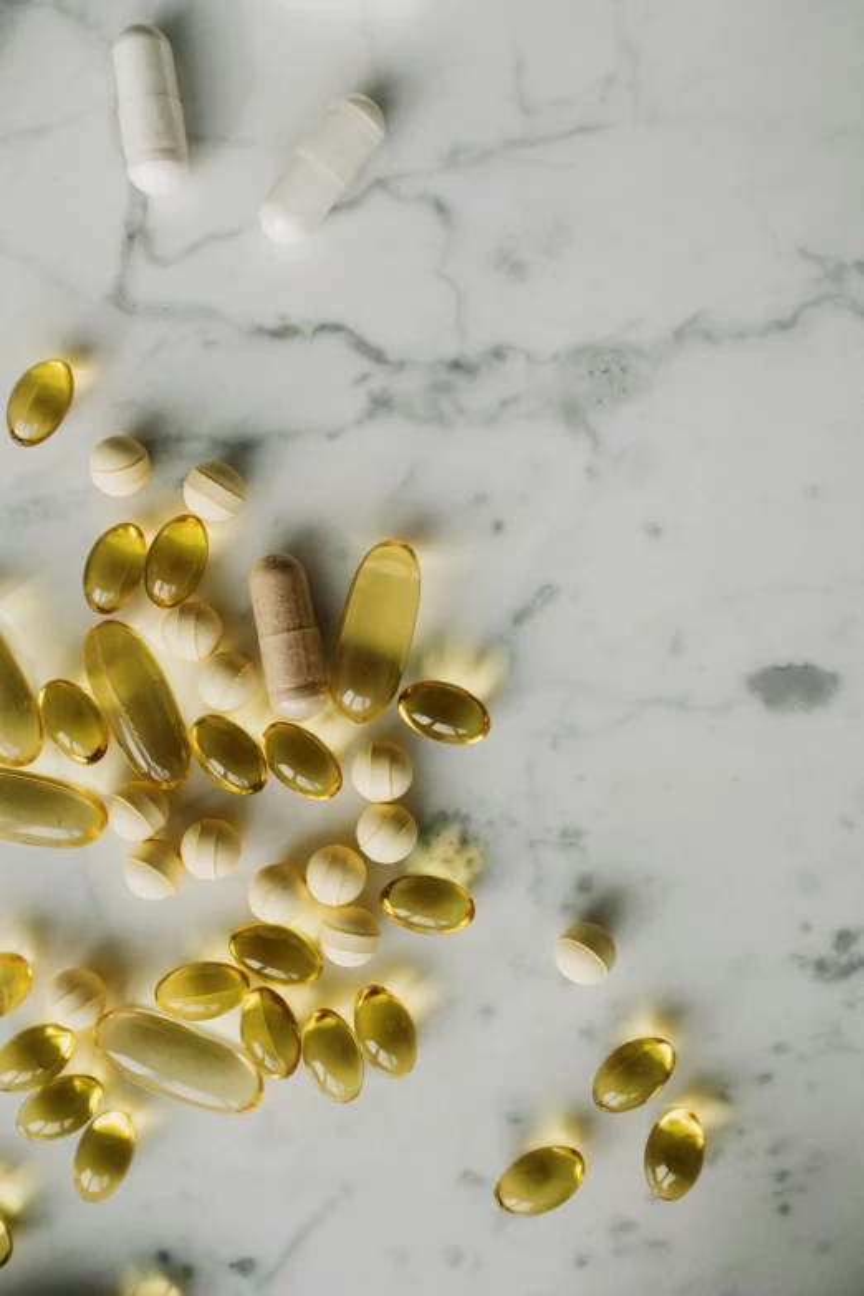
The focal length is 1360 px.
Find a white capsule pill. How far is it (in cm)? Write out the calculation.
Position in the image: (149, 110)
Edges: (138, 24), (161, 192)
Size in pixels = √((161 - 138)² + (192 - 24)²) = 170 px
Physical size ≈ 2.1 cm
Depth = focal length · physical size / size in pixels = 1360 · 2.1 / 170 = 16.8 cm
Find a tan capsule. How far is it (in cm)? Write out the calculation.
Position in the image: (288, 636)
Edges: (272, 553), (303, 719)
Size in pixels = √((303 - 272)² + (719 - 553)²) = 169 px
Physical size ≈ 2.2 cm
Depth = focal length · physical size / size in pixels = 1360 · 2.2 / 169 = 17.7 cm
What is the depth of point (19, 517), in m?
0.182
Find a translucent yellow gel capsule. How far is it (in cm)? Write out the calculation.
Position in the image: (376, 631)
Edges: (355, 719), (398, 542)
Size in pixels = √((398 - 355)² + (719 - 542)²) = 182 px
Physical size ≈ 2.3 cm
Depth = focal length · physical size / size in pixels = 1360 · 2.3 / 182 = 17.2 cm
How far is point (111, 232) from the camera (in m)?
0.179
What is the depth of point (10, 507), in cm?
18.2
